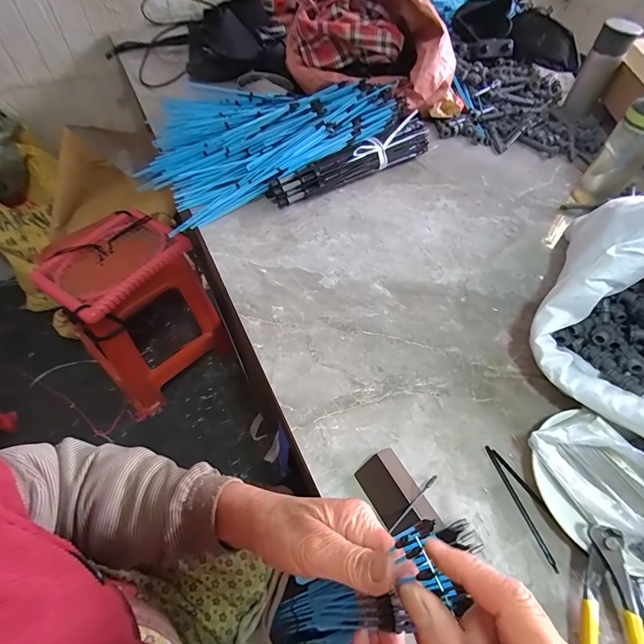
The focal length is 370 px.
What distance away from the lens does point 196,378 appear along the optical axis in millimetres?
1351

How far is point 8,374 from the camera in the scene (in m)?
1.34

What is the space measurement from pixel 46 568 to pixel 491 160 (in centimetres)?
93.5

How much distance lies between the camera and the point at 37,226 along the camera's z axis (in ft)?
4.24

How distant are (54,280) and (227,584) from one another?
33.83 inches

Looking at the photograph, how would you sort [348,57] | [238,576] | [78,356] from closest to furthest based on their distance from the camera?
[238,576], [348,57], [78,356]

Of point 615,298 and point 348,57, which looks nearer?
point 615,298

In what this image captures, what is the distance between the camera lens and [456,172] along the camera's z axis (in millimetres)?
767

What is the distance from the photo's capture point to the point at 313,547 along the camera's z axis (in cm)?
24.0

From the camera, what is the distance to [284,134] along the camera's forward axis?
70.3 cm

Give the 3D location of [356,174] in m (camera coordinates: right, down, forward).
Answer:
(0.066, -0.283, 0.714)

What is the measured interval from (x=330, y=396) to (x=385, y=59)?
811 millimetres

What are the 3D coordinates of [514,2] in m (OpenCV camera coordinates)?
(0.607, -1.009, 1.174)

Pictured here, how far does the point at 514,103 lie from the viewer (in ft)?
3.09

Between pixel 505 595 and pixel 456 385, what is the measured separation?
1.012 ft

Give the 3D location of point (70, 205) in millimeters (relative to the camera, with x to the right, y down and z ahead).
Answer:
(-874, -405, 1291)

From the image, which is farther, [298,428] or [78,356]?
[78,356]

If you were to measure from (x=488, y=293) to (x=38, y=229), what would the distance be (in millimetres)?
1441

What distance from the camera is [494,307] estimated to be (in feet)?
1.77

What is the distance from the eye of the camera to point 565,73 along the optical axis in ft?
3.55

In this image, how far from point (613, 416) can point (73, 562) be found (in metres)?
0.50

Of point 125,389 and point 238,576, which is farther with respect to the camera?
point 125,389

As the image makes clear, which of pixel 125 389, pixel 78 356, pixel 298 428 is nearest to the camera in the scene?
pixel 298 428
